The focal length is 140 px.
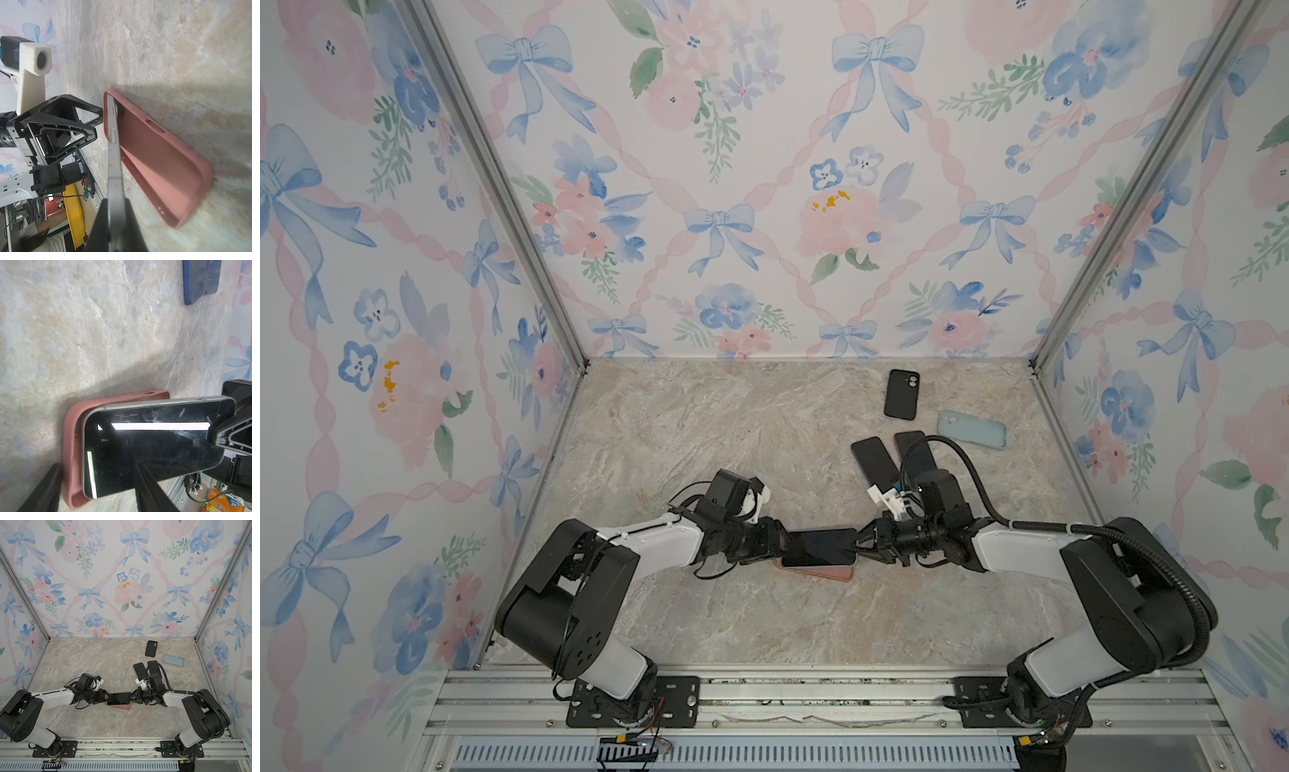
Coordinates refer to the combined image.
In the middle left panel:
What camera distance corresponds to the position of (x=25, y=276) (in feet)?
0.201

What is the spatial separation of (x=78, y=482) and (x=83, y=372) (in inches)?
2.88

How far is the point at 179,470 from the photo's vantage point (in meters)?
0.144

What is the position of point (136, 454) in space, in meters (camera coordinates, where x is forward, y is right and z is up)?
(0.113, 0.007, -0.051)

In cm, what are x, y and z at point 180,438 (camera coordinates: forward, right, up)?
(13.6, 4.6, -4.3)

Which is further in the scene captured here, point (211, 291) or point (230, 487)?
point (230, 487)

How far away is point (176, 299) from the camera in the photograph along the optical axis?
7.67 inches

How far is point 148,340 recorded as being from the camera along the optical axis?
15.7 centimetres

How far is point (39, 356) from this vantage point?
70 millimetres

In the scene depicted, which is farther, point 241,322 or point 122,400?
point 241,322

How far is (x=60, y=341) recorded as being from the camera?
79 millimetres

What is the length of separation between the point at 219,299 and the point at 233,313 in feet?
0.720

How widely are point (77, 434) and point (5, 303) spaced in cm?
7.6

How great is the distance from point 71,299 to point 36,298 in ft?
0.070

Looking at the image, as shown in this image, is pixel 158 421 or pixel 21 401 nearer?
pixel 21 401

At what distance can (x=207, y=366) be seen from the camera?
0.379 m

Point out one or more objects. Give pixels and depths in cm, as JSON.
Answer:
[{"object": "black-screened phone", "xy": [151, 447], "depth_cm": 12.0}]

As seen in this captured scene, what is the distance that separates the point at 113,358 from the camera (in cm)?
11.8
